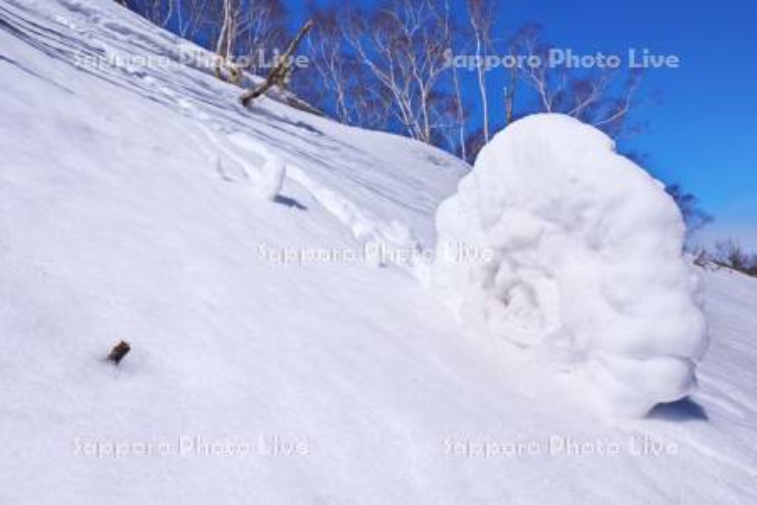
Q1. Estimate how far from the lens the large snow ball at <574, 263> is.
A: 5.4 feet
B: 2.8 feet
A1. A: 5.4 feet

Q2. Does the large snow ball at <574, 263> measure less than 0.9 feet from side to side?
A: Yes
B: No
A2. B: No

